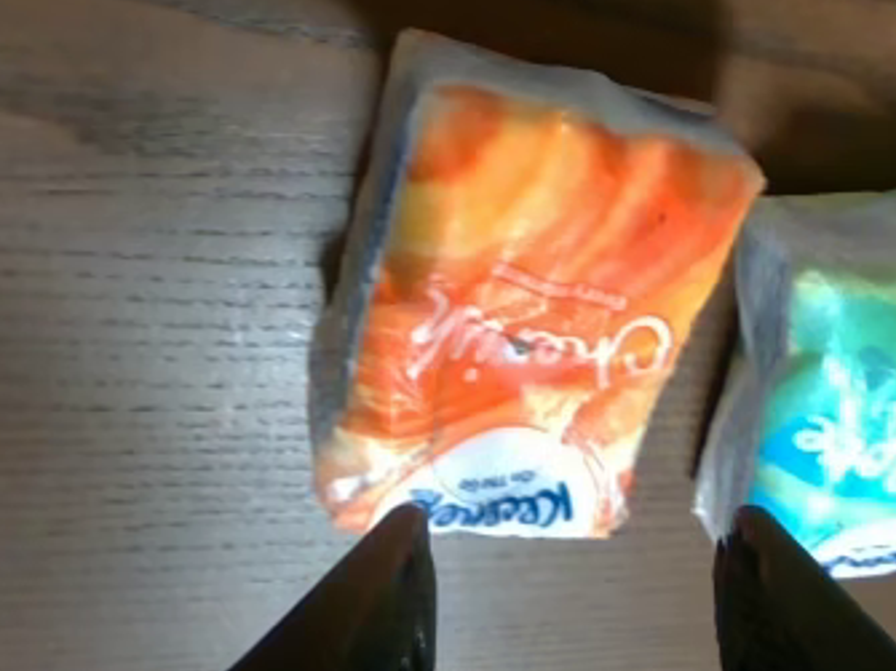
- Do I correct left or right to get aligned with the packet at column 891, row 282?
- Right.
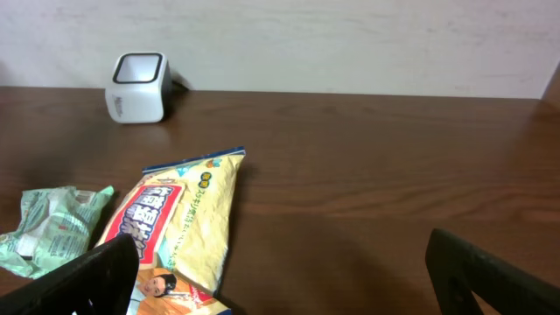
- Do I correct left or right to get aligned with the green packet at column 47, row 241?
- Left.
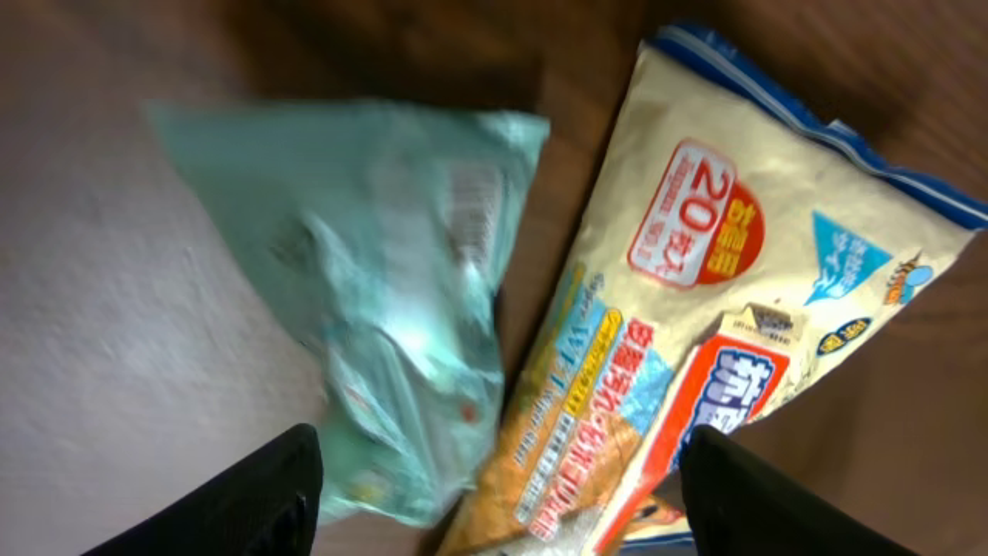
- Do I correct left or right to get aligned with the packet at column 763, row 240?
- Right.
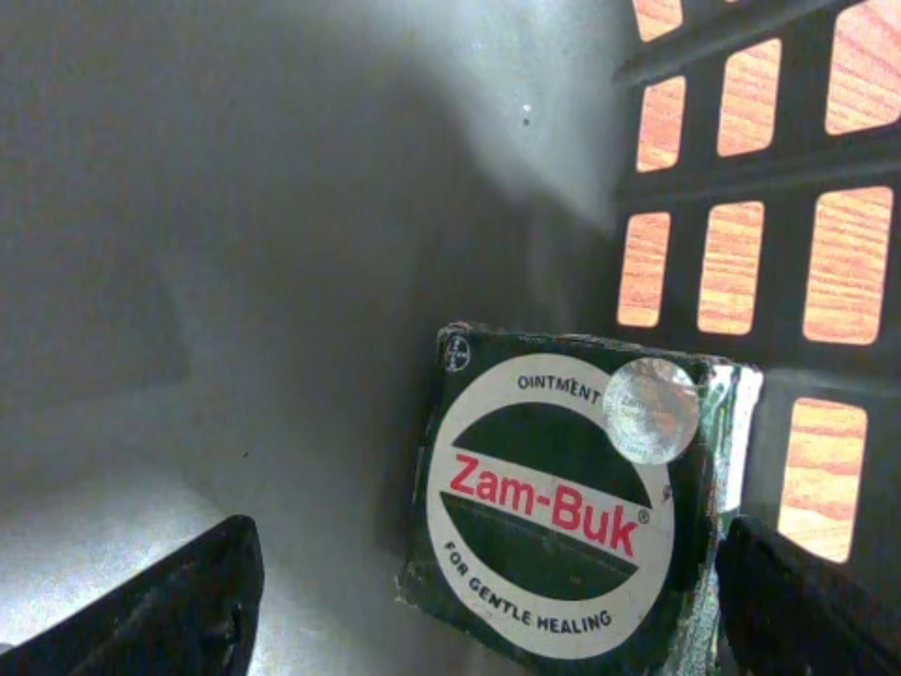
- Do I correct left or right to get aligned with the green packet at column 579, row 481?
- Right.
